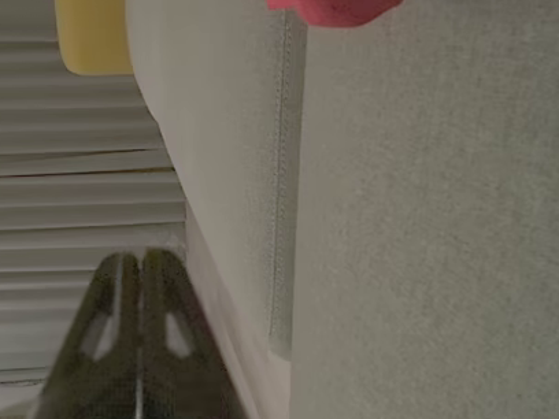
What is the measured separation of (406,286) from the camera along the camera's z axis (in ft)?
0.843

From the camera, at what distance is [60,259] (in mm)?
3871

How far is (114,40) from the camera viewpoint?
2.855 meters

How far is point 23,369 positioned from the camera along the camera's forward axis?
403.1 centimetres

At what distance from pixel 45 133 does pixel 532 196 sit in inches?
145.76

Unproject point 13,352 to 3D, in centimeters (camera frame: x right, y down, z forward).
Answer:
(-164.9, 89.9, 398.3)

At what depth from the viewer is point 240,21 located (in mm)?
644

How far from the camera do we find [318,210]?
0.366 meters

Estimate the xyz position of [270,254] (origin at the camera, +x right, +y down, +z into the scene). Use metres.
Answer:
(-0.010, 0.043, 0.660)

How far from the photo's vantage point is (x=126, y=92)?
11.943 ft

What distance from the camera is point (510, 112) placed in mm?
198

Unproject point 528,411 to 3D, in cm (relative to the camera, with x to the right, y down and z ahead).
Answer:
(6.4, 5.3, 19.4)

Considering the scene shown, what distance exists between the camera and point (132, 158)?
148.63 inches

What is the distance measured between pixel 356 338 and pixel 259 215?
36.5 centimetres
